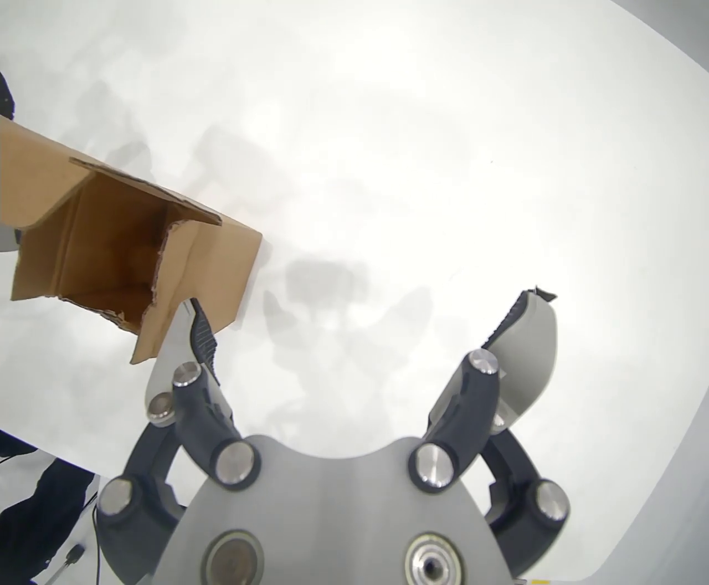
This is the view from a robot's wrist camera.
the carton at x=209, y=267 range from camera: 15.0 centimetres.
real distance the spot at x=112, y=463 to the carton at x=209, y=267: 25.7 centimetres.
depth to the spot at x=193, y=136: 20.9 centimetres.
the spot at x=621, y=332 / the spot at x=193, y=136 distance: 43.4 centimetres.
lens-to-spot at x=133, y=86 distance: 20.3 centimetres.
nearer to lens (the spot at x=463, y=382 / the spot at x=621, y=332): The spot at x=463, y=382.
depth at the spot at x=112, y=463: 24.7 centimetres.
